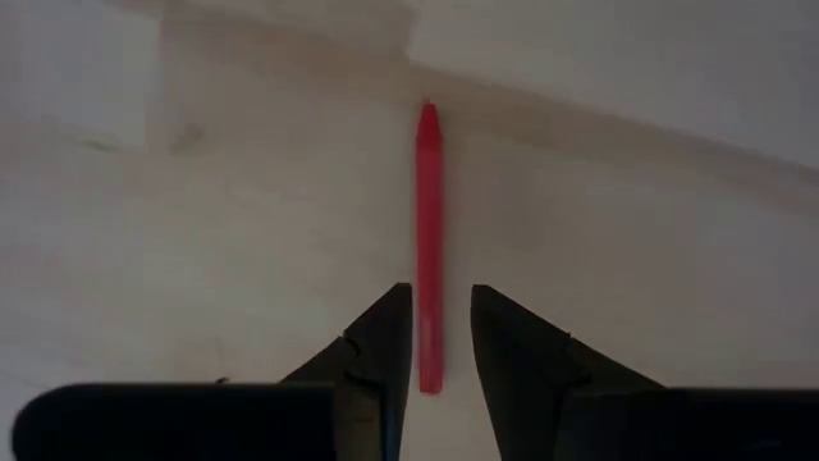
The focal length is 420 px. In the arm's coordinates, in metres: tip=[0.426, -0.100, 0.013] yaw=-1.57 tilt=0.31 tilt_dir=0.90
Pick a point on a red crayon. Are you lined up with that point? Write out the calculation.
Red crayon: pixel (429, 243)
Spot straight below the gripper: (462, 283)
Error right in the image ≈ -0.010 m
Error up in the image ≈ 0.013 m
Image right, in the arm's axes = (cos(yaw), sin(yaw)) = (cos(-1.57), sin(-1.57)) = (0.001, -1.000)
Image up, in the arm's axes = (-sin(yaw), cos(yaw)) = (1.000, 0.001)
Move = error right * image right + error up * image up = -0.010 * (0.001, -1.000) + 0.013 * (1.000, 0.001) = (0.013, 0.010) m
Goal = tip + move = (0.426, -0.100) + (0.013, 0.010) = (0.439, -0.090) m
Length of the move = sqrt(0.013^2 + 0.010^2) = 0.016 m
Lined up (within 0.02 m)? 0.016 < 0.02, so yes
